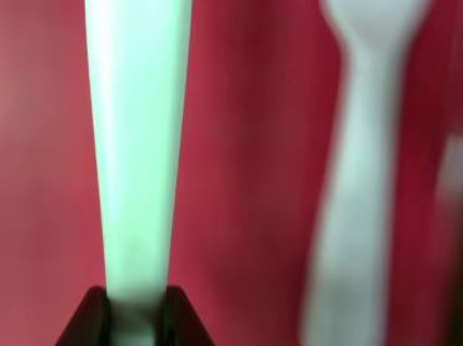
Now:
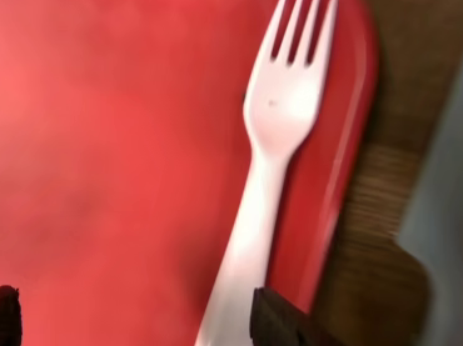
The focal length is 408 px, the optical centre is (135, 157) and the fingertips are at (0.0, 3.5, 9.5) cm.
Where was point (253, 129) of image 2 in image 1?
[346, 20]
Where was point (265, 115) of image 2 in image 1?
[358, 1]
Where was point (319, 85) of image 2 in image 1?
out of view
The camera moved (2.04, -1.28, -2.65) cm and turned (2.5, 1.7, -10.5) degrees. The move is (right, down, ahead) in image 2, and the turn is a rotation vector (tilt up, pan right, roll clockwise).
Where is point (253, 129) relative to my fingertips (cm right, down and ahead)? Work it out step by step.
In image 1: (346, 20)
Lens distortion: small
Corrected for the turn = (346, 20) rotated by (-2.5, -1.7, 10.5) degrees = (348, 80)
Disparity in x = 348 − 253 = 95 px
Pixels from centre = 348 − 135 = 213 px
Depth = (focal length × move right − pixels from centre × move ahead) ÷ disparity = (408 × 2.04 − 213 × (-2.65)) ÷ 95 = (832.32 − (-564.45)) ÷ 95 = 1396.77 ÷ 95 = 14.7 cm
Right of the camera = (x − centre x) × depth ÷ focal length = (253 − 135) × 14.7 ÷ 408 = 4.3 cm
Down from the camera = (y − centre y) × depth ÷ focal length = (129 − 157) × 14.7 ÷ 408 = -1.0 cm
Offset = (right, down, depth) − fingertips = (4.3, -1.0, 14.7) − (0.0, 3.5, 9.5) = (4.3, -4.5, 5.2) cm
Would closing now pinch that exact spot? no
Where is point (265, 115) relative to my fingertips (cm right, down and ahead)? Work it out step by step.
In image 1: (358, 1)
Lens distortion: small
Corrected for the turn = (358, 1) rotated by (-2.5, -1.7, 10.5) degrees = (362, 64)
Disparity in x = 362 − 265 = 97 px
Pixels from centre = 362 − 135 = 227 px
Depth = (focal length × move right − pixels from centre × move ahead) ÷ disparity = (408 × 2.04 − 227 × (-2.65)) ÷ 97 = (832.32 − (-601.55)) ÷ 97 = 1433.87 ÷ 97 = 14.8 cm
Right of the camera = (x − centre x) × depth ÷ focal length = (265 − 135) × 14.8 ÷ 408 = 4.7 cm
Down from the camera = (y − centre y) × depth ÷ focal length = (115 − 157) × 14.8 ÷ 408 = -1.5 cm
Offset = (right, down, depth) − fingertips = (4.7, -1.5, 14.8) − (0.0, 3.5, 9.5) = (4.7, -5.0, 5.3) cm
Would closing now pinch that exact spot? no
